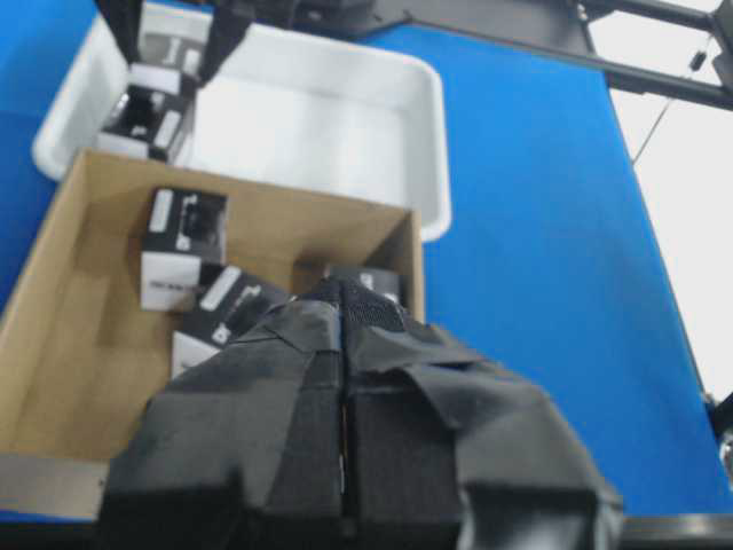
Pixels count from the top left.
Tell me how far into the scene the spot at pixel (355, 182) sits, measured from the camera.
Around 554 mm.

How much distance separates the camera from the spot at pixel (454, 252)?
Around 526 mm.

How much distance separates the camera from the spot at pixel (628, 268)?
Around 554 mm.

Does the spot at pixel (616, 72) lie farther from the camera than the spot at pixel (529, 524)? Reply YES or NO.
YES.

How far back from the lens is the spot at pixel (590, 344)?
Around 497 mm.

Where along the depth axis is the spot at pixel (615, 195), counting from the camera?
Around 610 mm.

